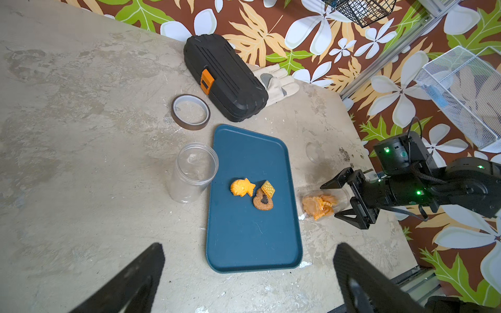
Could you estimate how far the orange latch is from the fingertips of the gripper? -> 42.7 centimeters from the fingertips.
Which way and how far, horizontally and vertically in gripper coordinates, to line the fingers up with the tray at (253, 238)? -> It's 0.8 centimeters to the right and 22.6 centimeters down in the gripper's frame.
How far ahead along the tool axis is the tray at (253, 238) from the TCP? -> The tray at (253, 238): 19.2 centimeters.
